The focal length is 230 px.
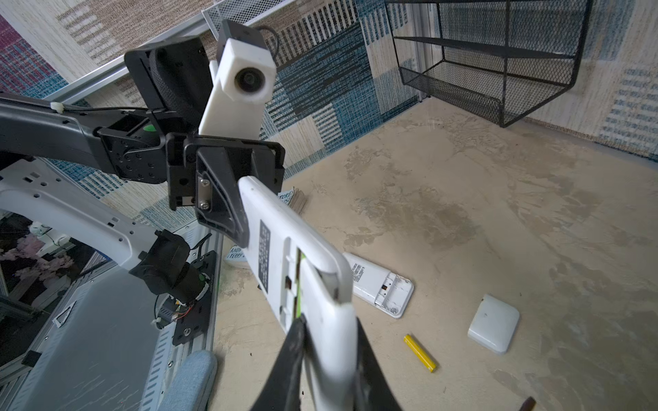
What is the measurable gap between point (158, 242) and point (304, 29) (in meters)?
0.57

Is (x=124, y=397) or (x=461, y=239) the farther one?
(x=124, y=397)

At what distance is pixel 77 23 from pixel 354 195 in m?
0.66

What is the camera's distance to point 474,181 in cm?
42.0

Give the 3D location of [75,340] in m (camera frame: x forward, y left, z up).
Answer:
(0.561, 0.606, -0.314)

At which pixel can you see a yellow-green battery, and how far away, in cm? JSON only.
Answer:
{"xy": [299, 305], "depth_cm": 9.9}

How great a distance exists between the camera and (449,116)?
0.59 meters

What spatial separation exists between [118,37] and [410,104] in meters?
0.78

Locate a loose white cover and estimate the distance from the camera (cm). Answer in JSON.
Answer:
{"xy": [492, 323], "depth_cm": 26.5}

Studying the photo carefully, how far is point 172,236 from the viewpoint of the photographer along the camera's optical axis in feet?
1.49

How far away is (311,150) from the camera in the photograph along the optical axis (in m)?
0.76

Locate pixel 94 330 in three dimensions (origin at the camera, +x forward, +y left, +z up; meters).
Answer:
(0.561, 0.560, -0.290)

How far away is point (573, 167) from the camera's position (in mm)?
364

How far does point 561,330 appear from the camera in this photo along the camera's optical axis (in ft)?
0.81

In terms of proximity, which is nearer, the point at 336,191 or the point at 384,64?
the point at 336,191

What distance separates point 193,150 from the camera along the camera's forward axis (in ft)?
0.59

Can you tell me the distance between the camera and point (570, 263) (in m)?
0.28

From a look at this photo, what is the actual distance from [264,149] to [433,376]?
29.6cm

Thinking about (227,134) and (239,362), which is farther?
(239,362)
